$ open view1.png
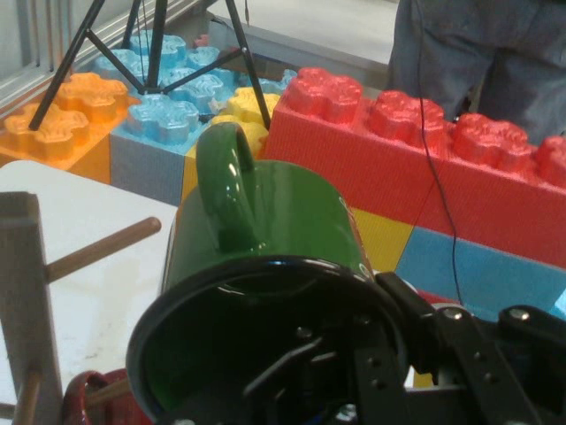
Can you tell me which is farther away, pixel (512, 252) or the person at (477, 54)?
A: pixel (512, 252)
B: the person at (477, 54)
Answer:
B
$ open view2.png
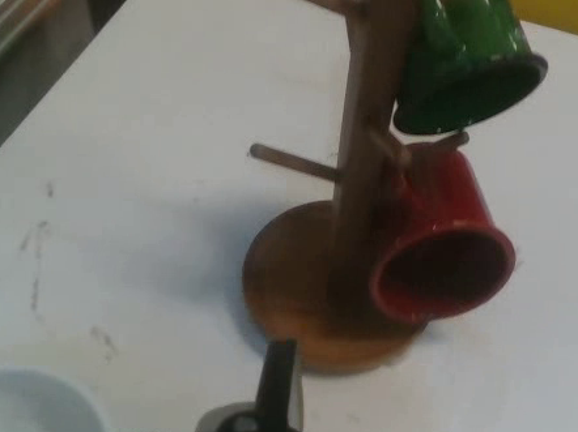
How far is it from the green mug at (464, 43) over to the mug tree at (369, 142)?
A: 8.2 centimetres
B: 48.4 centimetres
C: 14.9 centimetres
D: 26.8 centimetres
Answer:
A
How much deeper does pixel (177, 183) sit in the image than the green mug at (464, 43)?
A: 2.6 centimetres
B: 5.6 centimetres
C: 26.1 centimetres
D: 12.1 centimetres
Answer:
C
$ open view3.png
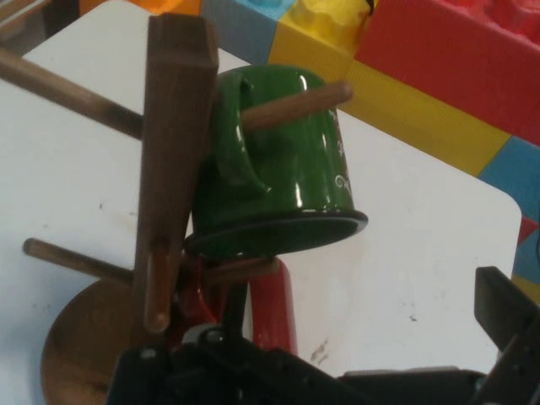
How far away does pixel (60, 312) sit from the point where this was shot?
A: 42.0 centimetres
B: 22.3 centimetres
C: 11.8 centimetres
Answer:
A
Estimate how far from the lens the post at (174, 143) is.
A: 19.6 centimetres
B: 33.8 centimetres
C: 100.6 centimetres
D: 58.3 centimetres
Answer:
A
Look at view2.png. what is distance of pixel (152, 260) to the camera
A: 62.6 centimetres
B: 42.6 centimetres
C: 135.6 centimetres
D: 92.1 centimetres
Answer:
A
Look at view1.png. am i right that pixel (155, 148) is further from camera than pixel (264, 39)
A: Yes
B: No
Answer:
B
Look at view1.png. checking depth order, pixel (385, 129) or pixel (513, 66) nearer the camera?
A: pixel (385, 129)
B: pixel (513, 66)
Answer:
A
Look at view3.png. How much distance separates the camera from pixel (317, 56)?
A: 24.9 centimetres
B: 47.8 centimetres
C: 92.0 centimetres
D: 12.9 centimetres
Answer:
C
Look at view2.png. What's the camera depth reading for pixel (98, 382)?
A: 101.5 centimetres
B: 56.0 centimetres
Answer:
B
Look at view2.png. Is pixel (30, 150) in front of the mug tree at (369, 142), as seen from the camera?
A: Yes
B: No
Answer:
B
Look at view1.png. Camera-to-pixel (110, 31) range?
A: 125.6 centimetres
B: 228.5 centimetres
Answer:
A
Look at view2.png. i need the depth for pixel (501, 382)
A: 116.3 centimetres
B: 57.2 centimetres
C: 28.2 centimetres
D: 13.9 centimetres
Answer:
B
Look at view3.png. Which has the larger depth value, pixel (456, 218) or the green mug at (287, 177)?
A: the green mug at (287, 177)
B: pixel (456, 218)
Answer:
B
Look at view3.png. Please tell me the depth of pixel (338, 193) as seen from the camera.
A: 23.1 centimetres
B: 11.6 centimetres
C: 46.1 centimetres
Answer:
A
